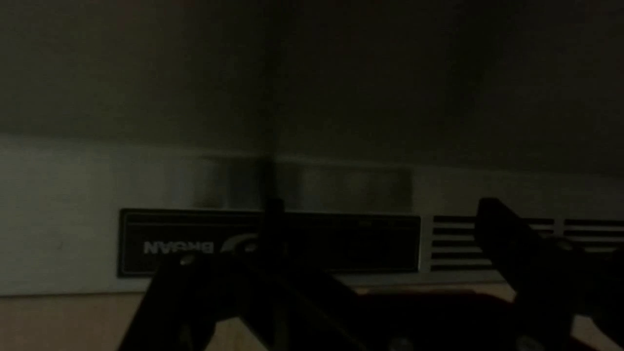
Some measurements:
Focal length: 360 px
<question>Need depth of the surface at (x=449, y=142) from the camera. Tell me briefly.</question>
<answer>Maybe 18.3 cm.</answer>
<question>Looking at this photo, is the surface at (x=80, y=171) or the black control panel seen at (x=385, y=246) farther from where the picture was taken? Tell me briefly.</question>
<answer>The black control panel seen at (x=385, y=246) is further away.</answer>
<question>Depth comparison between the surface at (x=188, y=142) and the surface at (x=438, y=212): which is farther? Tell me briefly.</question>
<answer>The surface at (x=438, y=212).</answer>
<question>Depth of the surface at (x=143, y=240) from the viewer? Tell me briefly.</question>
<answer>Somewhere near 15.2 cm.</answer>
